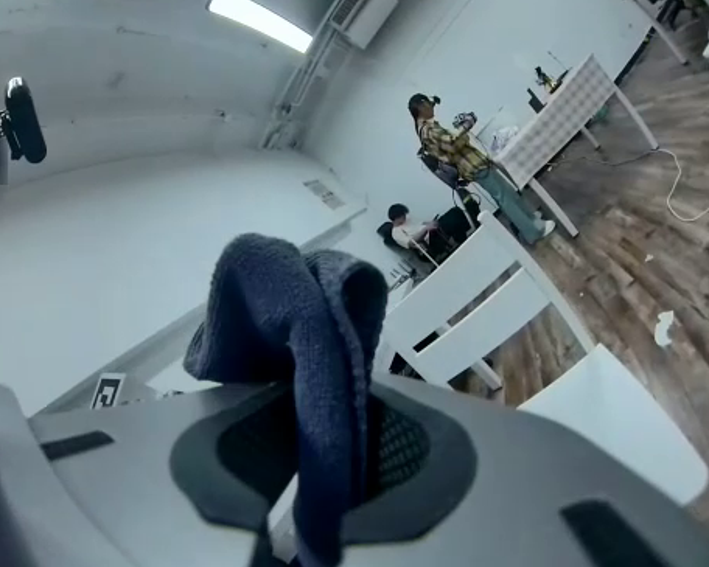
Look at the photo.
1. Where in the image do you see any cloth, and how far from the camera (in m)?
(300, 325), 0.07 meters
